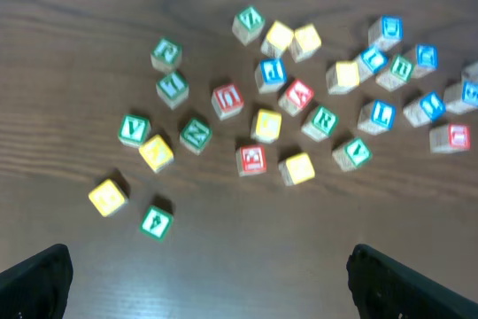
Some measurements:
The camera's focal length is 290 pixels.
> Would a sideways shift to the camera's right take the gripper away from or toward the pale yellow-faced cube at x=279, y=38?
Toward
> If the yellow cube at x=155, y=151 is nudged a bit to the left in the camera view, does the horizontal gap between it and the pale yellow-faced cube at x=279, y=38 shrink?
No
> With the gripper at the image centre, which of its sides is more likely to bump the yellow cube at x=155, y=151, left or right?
Left
